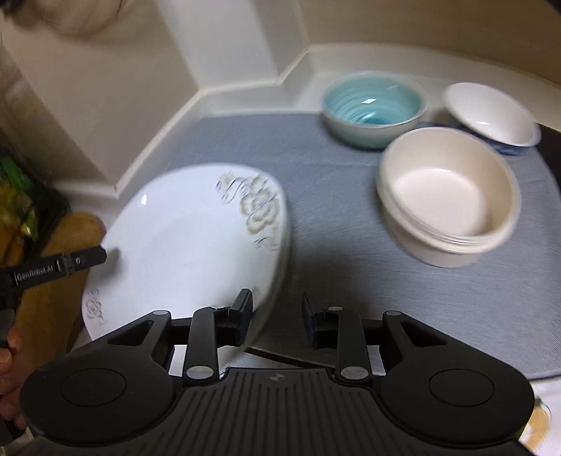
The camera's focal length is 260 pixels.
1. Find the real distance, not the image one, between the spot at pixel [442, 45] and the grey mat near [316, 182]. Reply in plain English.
That's roughly 34.9 cm.
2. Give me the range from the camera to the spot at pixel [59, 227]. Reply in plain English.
42.0 cm.
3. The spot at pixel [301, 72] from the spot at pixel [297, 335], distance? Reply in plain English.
Somewhere around 36.9 cm.
